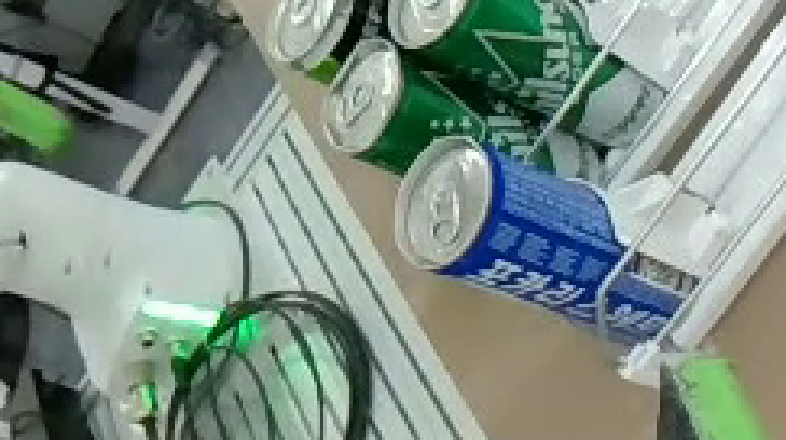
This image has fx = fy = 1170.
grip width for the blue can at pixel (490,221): 50 millimetres.
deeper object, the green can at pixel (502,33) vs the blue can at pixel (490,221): The green can.
